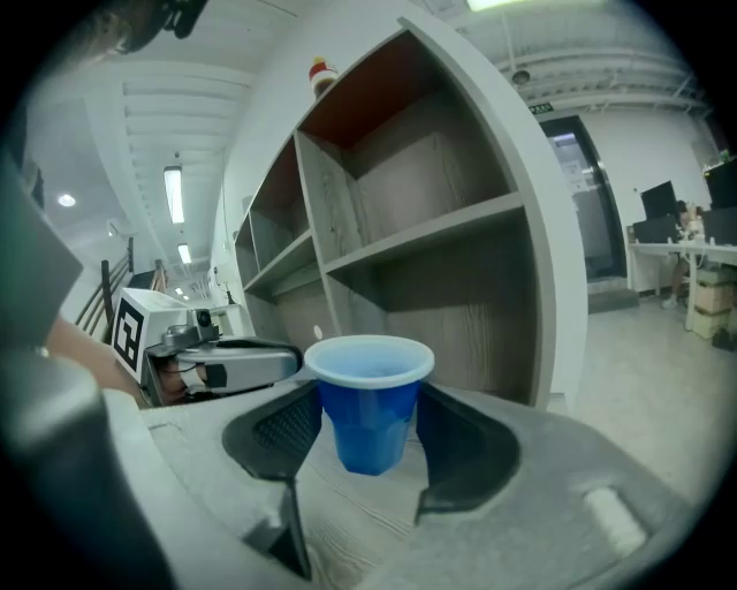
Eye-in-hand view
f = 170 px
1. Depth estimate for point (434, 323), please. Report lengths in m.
0.297 metres
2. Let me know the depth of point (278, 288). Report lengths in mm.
676 millimetres
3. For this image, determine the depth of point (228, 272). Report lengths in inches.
47.6 inches
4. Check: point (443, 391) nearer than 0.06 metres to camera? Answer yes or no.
No
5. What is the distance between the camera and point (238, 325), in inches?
61.5 inches
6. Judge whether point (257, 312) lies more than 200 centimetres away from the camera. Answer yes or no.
No
